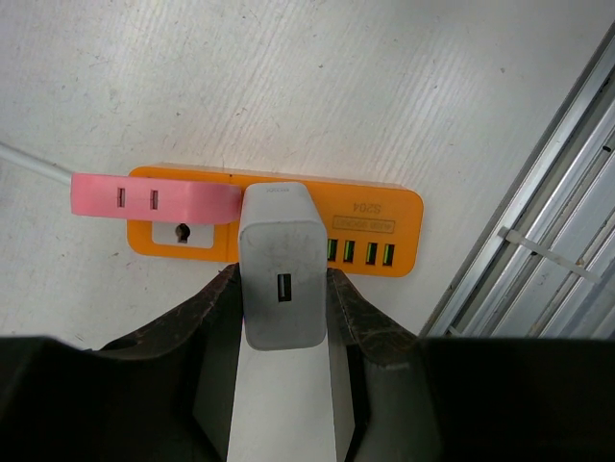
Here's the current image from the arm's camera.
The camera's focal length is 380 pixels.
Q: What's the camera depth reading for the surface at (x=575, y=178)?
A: ~23.0 cm.
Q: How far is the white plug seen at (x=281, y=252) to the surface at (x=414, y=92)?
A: ~14.0 cm.
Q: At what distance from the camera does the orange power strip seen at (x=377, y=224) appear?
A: ~20.4 cm.
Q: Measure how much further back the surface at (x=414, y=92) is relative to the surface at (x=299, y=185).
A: ~3.9 cm.
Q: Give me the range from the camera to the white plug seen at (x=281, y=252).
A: ~13.5 cm.
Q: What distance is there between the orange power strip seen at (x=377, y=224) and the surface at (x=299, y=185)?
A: ~5.3 cm.
